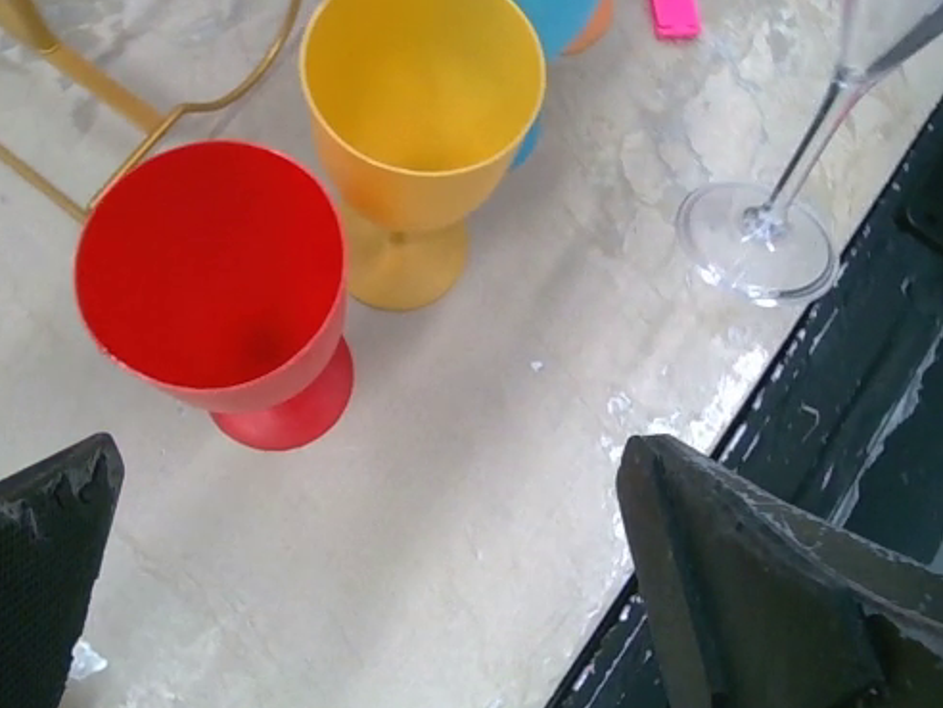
### Scanning the photo from top to bottom, which of the red cup or the yellow goblet would you reach last?
A: the red cup
B: the yellow goblet
A

### From the camera's view, the space between the yellow goblet and the red cup lies on which side of the red cup, left or right?
A: left
B: right
B

### Is it false or true that the red cup lies on the side of the yellow goblet opposite the left?
A: true
B: false
B

